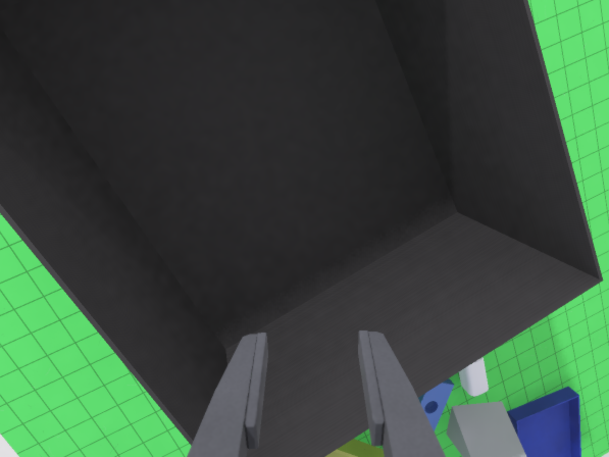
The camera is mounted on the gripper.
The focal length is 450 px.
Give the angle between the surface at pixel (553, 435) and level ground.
approximately 0 degrees
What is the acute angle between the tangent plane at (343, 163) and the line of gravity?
approximately 90 degrees
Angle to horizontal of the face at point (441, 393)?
approximately 0 degrees
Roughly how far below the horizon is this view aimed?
approximately 68 degrees
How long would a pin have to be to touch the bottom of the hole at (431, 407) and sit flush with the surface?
approximately 8 mm
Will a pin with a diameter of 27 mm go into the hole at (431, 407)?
no
